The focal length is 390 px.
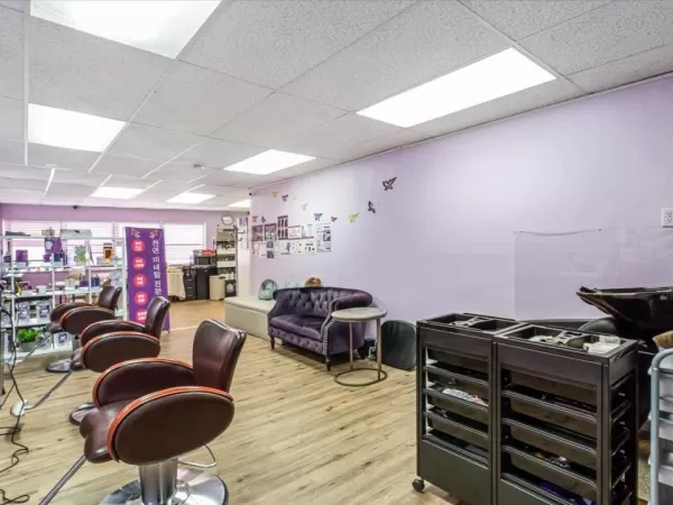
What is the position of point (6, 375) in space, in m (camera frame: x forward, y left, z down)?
(4.33, 3.59, 1.34)

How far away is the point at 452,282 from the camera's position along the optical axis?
3859 mm

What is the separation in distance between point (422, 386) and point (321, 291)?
3.19 meters

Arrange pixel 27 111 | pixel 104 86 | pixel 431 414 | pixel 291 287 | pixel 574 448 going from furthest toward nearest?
pixel 291 287 > pixel 27 111 > pixel 104 86 > pixel 431 414 > pixel 574 448

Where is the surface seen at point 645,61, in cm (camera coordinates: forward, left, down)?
(236, -195, -120)

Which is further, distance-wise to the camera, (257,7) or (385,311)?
(385,311)

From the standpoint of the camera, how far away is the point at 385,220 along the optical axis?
4.61 metres

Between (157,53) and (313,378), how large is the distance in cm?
314

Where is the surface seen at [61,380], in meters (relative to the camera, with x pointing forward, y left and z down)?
(3.89, 2.71, 1.27)

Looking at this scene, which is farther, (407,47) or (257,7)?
(407,47)

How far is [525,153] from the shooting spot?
327cm

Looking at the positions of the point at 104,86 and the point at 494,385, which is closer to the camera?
the point at 494,385

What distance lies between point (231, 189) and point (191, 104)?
432 centimetres

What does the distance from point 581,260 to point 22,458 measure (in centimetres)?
419

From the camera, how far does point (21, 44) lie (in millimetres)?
2169

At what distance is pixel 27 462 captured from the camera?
254 cm

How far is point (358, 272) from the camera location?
4.98 m

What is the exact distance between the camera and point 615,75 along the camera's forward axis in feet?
8.41

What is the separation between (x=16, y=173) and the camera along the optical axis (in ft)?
18.9

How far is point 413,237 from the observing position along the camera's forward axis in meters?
4.26

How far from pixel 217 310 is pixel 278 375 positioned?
16.9ft

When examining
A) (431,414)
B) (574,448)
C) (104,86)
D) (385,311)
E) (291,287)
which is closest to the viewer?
(574,448)

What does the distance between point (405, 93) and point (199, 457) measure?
2955 mm
